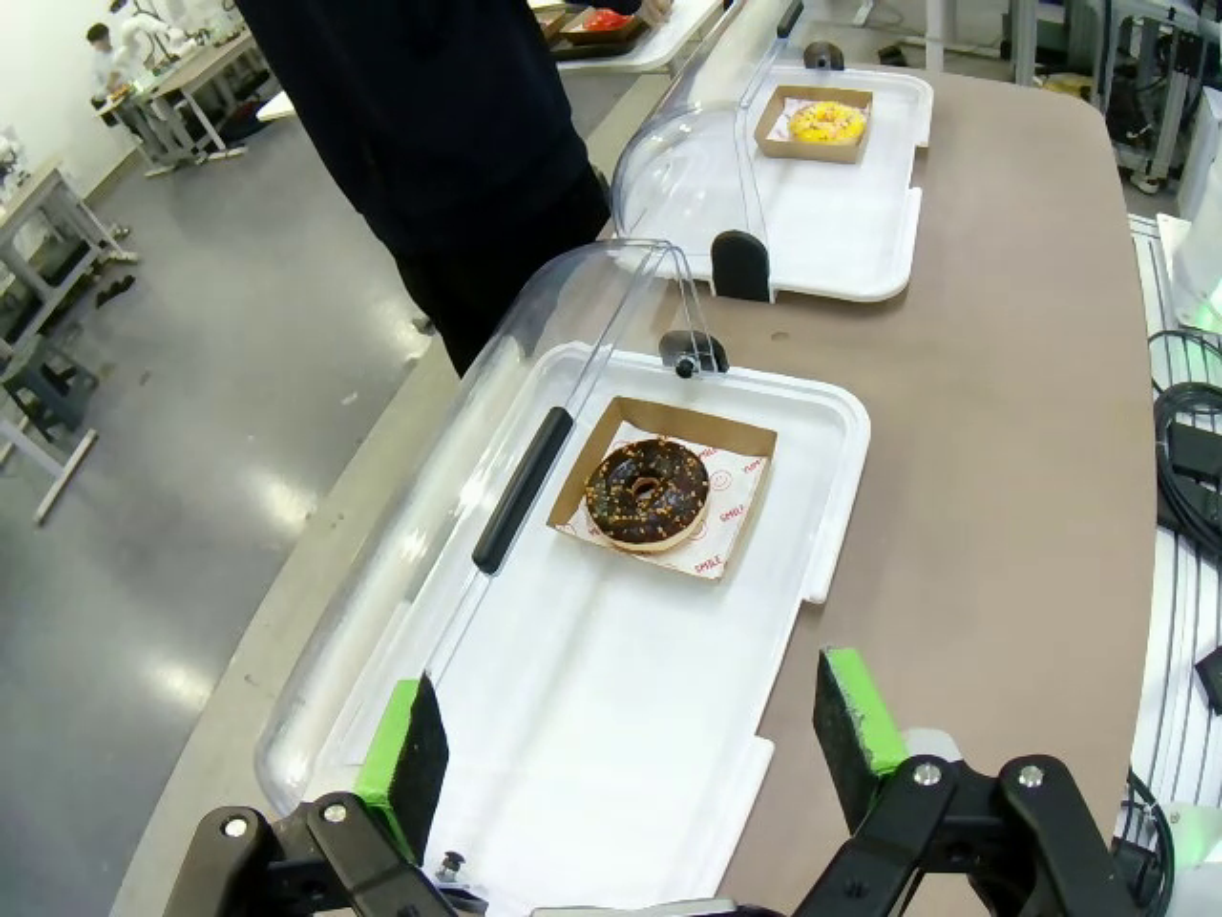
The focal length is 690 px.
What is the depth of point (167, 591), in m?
1.844
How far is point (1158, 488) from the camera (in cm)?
55.5
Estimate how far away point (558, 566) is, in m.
0.525
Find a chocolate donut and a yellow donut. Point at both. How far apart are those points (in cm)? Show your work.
Chocolate donut: at (646, 495), depth ≈ 51.2 cm
Yellow donut: at (825, 123), depth ≈ 71.5 cm
Difference in the image plane ≈ 48.0 cm
Depth difference = 71.5 - 51.2 = 20.3 cm
Distance = √(difference in the image plane² + depth difference²) = √(48.0² + 20.3²) = 52.1 cm
